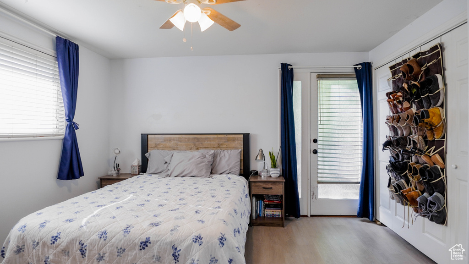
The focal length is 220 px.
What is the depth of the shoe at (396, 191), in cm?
248.6
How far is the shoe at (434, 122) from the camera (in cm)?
196.5
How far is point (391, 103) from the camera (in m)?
2.537
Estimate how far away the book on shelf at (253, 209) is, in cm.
307.6
